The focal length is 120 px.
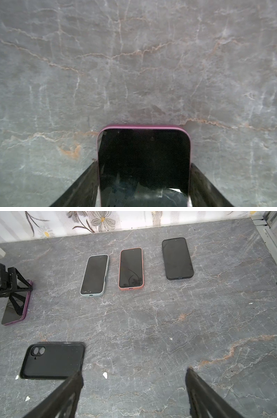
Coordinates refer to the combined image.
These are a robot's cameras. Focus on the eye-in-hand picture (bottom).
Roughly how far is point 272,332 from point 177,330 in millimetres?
189

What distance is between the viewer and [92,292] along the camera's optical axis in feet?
1.10

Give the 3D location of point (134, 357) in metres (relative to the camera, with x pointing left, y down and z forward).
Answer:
(0.008, 0.089, 0.265)

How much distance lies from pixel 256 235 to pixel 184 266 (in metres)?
0.25

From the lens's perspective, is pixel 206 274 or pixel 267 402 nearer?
pixel 267 402

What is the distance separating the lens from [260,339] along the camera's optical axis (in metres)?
0.26

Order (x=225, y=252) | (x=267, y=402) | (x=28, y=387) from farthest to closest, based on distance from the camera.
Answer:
(x=225, y=252)
(x=28, y=387)
(x=267, y=402)

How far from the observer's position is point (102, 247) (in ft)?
1.39

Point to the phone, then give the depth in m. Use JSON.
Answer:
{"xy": [16, 307], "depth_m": 0.332}

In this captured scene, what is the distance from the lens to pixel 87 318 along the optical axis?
316 mm

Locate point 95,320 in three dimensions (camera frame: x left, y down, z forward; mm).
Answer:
(115, 14, 310)

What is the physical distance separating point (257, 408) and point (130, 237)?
52.8 centimetres

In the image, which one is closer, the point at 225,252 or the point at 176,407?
the point at 176,407

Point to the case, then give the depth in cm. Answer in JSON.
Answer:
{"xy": [52, 361], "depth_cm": 27.8}

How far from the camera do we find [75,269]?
39.4cm

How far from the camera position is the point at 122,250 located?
38.9 centimetres

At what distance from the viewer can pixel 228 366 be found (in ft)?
0.80

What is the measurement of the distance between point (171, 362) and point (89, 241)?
1.608ft

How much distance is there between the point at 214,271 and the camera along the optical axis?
332 millimetres
